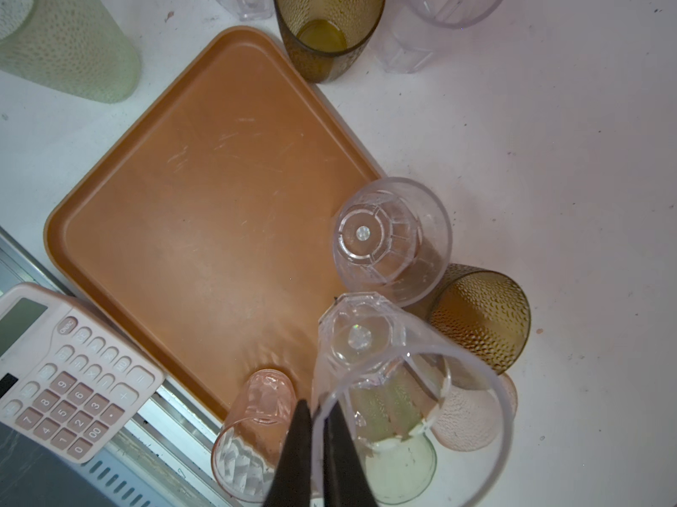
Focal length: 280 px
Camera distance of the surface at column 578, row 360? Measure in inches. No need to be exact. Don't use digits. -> fourteen inches
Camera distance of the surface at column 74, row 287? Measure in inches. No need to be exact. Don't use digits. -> ten inches
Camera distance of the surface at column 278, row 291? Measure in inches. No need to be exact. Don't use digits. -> eleven inches
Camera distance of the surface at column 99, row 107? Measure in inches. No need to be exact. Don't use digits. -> nine inches
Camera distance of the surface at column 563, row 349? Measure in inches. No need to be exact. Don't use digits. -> fourteen inches
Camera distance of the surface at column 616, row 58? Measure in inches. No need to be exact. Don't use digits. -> twelve inches
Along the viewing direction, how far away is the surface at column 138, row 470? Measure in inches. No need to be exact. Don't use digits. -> eleven inches
